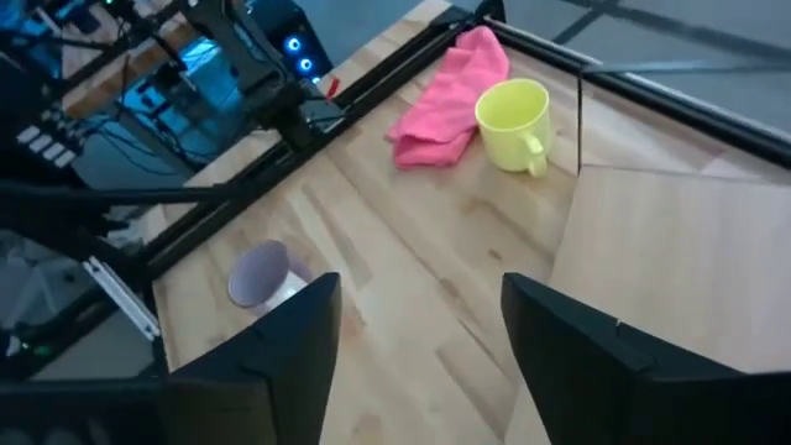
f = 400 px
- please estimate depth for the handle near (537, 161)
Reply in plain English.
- From the viewpoint of this photo, the handle near (537, 161) is 48.7 centimeters away.
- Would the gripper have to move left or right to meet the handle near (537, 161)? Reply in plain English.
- From the hand's current position, the handle near (537, 161) is to the right.
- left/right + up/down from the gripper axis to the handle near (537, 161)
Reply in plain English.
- To line the gripper up with the handle near (537, 161) in its own frame, it should move 16.3 centimeters right and 4.8 centimeters down.
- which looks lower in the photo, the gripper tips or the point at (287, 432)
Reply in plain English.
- In the photo, the point at (287, 432) appears lower than the gripper tips.
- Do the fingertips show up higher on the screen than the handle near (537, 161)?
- No.
